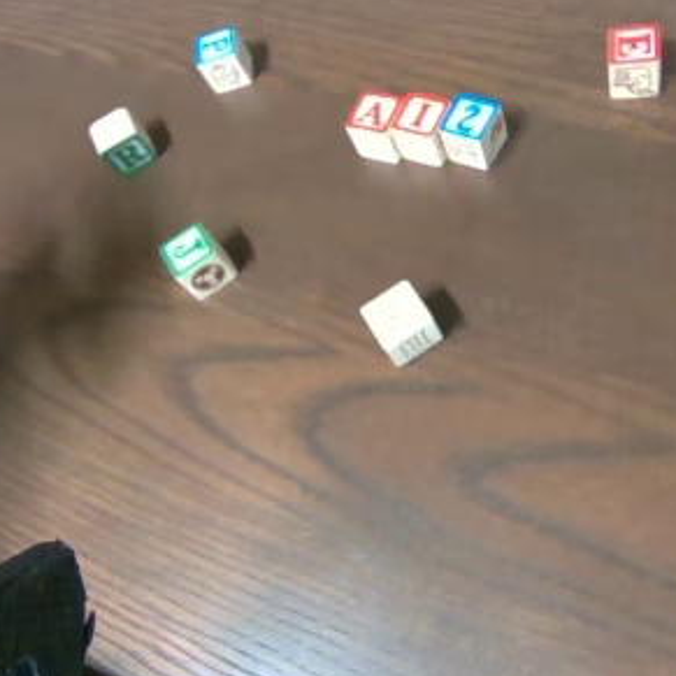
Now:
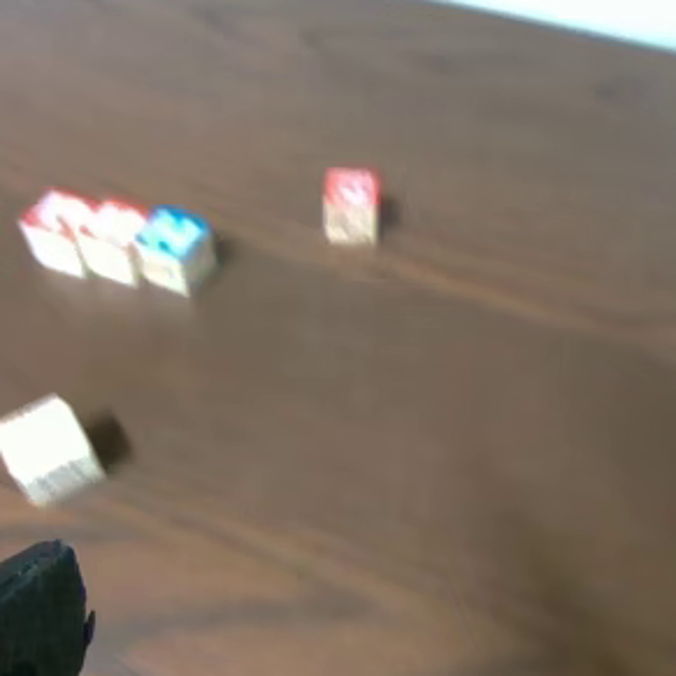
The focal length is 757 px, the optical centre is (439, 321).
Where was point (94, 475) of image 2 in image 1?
[437, 340]
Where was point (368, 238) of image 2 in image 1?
[652, 92]
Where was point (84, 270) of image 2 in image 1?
[399, 158]
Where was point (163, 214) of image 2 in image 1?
[461, 101]
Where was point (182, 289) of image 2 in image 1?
[482, 165]
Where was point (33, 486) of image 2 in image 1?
[394, 351]
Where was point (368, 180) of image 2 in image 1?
[650, 35]
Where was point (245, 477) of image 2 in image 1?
[559, 335]
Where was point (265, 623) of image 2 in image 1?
[591, 458]
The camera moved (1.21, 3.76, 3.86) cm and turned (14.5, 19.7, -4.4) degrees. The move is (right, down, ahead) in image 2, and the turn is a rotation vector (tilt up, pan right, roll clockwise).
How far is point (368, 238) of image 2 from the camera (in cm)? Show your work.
In image 1: (652, 92)
Lens distortion: small
With the camera's turn undone = (652, 92) rotated by (-14.5, -19.7, 4.4) degrees = (391, 302)
Disparity in y = 302 - 238 = 64 px
Pixels from centre = 302 - 321 = -19 px
Depth = (focal length * move down - pixels from centre * move ahead) / disparity = (757 * 3.76 - (-19) * 3.86) / 64 = (2846.32 - (-73.34)) / 64 = 2919.66 / 64 = 45.6 cm
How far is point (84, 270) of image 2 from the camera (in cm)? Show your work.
In image 1: (399, 158)
Lens distortion: small
With the camera's turn undone = (399, 158) rotated by (-14.5, -19.7, 4.4) degrees = (131, 335)
Disparity in y = 335 - 270 = 65 px
Pixels from centre = 335 - 321 = 14 px
Depth = (focal length * move down - pixels from centre * move ahead) / disparity = (757 * 3.76 - 14 * 3.86) / 65 = (2846.32 - 54.04) / 65 = 2792.28 / 65 = 43.0 cm
